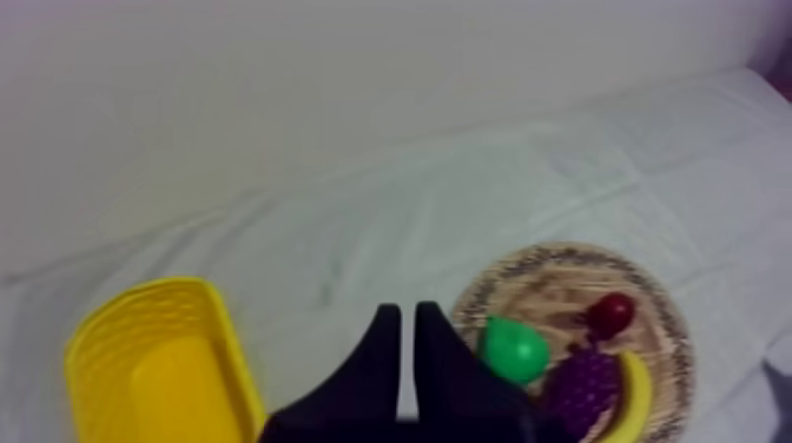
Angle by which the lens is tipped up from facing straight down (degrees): 37
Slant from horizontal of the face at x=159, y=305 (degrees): 87
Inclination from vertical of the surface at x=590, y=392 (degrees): 77
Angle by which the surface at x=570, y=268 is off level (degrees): 8
